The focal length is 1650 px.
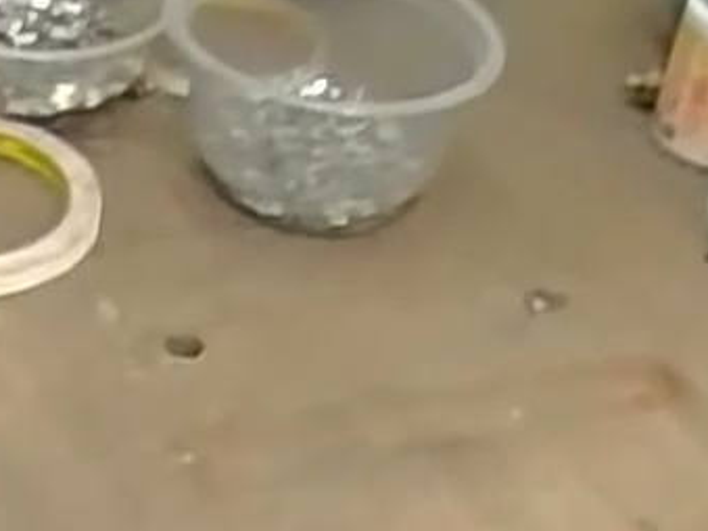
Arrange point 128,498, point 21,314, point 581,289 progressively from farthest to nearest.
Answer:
1. point 581,289
2. point 21,314
3. point 128,498

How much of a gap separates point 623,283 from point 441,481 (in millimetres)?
136

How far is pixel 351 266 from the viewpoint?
55.7 cm

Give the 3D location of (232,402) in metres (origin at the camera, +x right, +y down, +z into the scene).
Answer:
(-0.036, 0.041, 0.495)

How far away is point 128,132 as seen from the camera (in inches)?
24.34

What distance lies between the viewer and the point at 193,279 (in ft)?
1.788

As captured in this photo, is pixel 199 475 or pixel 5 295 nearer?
pixel 199 475

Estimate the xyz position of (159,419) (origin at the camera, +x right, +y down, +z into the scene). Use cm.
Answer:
(-5.8, 4.6, 48.7)

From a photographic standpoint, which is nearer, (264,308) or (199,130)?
(264,308)

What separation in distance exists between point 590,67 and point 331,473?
1.013 ft

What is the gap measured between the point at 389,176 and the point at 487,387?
4.00 inches

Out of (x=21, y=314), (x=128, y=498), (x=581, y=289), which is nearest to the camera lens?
(x=128, y=498)

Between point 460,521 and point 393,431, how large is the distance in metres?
0.038

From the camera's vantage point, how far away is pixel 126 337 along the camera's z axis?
51.7 centimetres

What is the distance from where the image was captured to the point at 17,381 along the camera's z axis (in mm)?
491

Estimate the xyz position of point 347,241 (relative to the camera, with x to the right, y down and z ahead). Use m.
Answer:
(-0.002, -0.008, 0.565)

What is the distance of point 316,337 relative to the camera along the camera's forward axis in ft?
1.712

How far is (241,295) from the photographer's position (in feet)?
1.766

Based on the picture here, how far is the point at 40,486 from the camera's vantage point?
0.458 metres

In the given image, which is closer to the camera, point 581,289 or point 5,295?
point 5,295

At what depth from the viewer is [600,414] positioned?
0.522 m

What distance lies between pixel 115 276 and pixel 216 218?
49 millimetres

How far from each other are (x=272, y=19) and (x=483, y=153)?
95 millimetres
